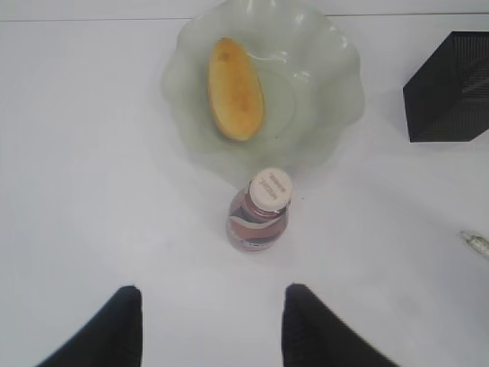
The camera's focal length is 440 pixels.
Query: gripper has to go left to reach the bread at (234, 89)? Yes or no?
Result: No
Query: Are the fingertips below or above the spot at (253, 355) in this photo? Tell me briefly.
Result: In the photo, the fingertips are above the spot at (253, 355).
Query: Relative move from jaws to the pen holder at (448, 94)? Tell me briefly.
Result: 9.2 in to the right, 0.5 in up and 13.6 in forward in the gripper frame.
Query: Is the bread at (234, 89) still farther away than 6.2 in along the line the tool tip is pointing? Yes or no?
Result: Yes
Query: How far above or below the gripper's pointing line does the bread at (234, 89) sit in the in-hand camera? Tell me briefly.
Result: It's 0.6 in up.
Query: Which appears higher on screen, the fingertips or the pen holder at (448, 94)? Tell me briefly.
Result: In the picture, the pen holder at (448, 94) appears higher than the fingertips.
